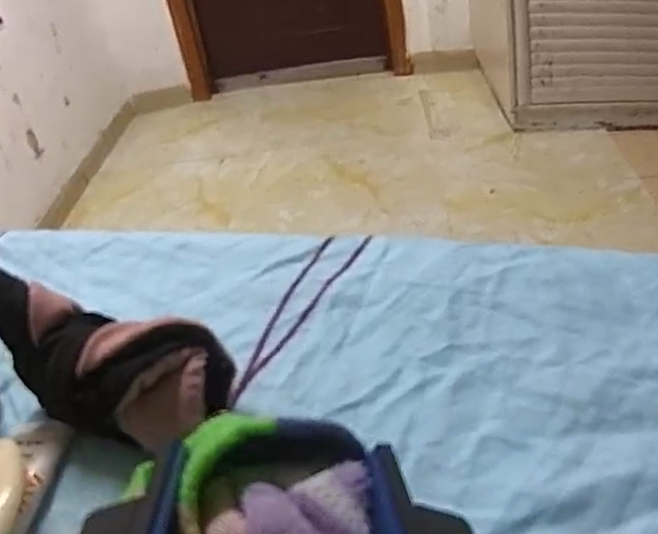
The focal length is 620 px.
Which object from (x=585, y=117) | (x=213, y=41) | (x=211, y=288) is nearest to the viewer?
(x=211, y=288)

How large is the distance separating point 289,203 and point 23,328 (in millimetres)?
1581

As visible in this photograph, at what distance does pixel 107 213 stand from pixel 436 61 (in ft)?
4.658

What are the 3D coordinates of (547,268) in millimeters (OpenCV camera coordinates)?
(89, -1, 242)

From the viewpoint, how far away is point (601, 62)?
1.768 metres

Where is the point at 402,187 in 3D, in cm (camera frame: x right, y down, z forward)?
(21.0, -22.7, 175.1)

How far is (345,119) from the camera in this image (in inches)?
84.95

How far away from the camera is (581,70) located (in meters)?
1.790

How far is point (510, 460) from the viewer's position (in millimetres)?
180

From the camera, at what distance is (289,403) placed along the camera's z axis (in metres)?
0.212

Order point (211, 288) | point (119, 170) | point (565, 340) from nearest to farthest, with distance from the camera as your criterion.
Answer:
point (565, 340), point (211, 288), point (119, 170)

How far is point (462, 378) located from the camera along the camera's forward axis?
209 mm

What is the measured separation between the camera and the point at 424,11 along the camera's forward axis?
2305 millimetres

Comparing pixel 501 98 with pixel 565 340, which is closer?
pixel 565 340

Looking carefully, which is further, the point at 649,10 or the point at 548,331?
the point at 649,10

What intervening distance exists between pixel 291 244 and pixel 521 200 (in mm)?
1457

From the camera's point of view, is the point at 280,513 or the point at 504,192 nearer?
the point at 280,513

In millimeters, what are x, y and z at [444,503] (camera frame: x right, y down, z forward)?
(35, 69, 172)

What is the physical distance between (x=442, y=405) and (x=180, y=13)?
2434 mm

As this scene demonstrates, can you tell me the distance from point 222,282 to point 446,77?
7.461ft

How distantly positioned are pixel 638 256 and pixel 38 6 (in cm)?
212.6

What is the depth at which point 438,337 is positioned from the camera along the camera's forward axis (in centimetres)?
22.5

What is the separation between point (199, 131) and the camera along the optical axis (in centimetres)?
227.1
